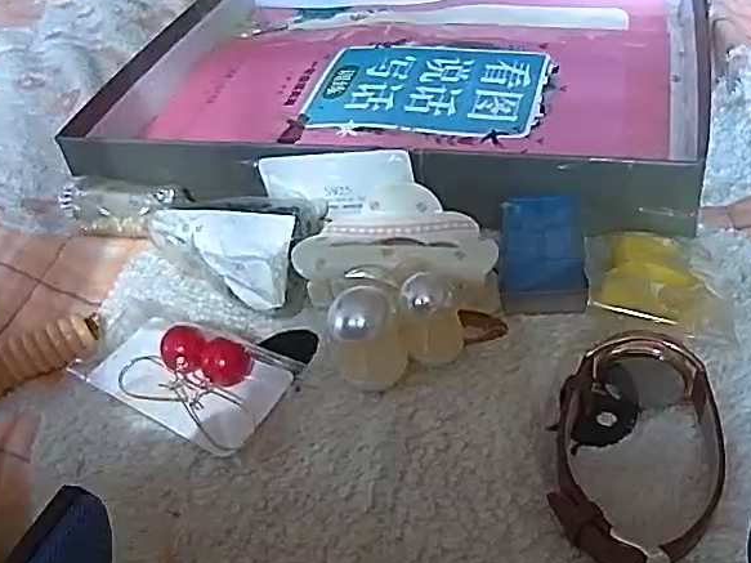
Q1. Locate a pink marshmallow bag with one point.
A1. not in the image

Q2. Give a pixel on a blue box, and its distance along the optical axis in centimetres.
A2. (x=541, y=248), 28.0 centimeters

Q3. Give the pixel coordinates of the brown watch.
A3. (x=635, y=450)

